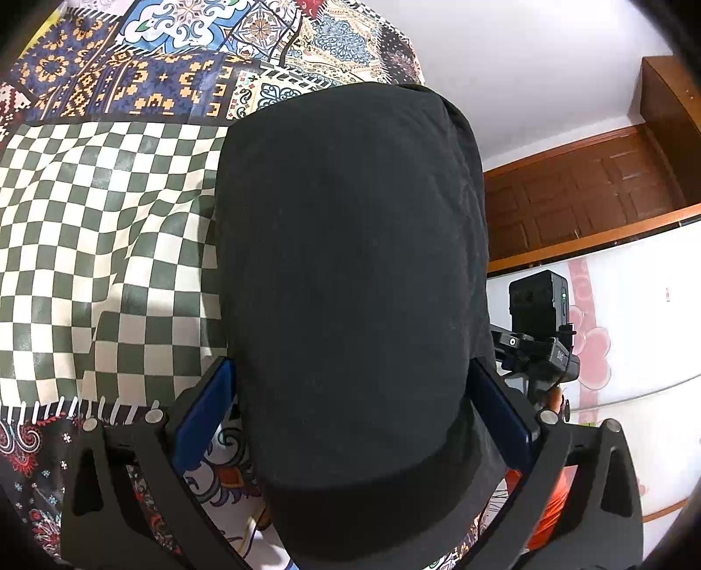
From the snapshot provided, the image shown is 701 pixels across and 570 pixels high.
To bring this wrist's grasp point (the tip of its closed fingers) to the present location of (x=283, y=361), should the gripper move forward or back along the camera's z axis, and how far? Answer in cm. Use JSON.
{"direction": "back", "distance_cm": 3.9}

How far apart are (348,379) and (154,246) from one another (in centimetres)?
11.7

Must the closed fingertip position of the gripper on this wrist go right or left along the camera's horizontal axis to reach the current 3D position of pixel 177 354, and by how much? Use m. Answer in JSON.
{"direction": "left", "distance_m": 0.083}

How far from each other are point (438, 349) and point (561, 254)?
4.120 ft

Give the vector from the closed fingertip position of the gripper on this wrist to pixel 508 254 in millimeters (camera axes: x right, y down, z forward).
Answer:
(1125, -252, 1537)

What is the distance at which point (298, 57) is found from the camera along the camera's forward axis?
26.2 cm

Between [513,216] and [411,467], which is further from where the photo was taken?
[513,216]

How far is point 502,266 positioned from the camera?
1.15 meters

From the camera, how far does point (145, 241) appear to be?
0.11 meters

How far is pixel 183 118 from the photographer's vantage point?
140 millimetres

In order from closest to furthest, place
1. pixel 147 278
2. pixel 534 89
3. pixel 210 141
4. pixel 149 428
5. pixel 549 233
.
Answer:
1. pixel 149 428
2. pixel 147 278
3. pixel 210 141
4. pixel 534 89
5. pixel 549 233

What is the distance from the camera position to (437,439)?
0.280 feet

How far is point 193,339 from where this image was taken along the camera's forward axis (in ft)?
0.37

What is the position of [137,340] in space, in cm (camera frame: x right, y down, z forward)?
(-10.1, 2.6, 9.5)

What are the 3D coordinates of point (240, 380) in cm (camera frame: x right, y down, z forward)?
(-4.6, 3.9, 9.9)

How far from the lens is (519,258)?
1085 mm

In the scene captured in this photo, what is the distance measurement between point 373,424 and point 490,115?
1.95 meters

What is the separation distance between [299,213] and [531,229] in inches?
78.09

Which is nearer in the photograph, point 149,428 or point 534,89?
point 149,428

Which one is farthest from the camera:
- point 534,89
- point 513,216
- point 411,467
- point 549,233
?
point 513,216

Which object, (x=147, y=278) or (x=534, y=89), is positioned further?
(x=534, y=89)

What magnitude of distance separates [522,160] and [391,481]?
2.28 metres

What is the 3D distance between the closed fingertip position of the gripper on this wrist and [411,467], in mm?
64

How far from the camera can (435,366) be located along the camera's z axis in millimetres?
91

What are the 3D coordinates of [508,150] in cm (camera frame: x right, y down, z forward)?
(125.1, -107.0, 166.1)

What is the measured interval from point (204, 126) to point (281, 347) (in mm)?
170

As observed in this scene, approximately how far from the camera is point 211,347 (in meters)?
0.12
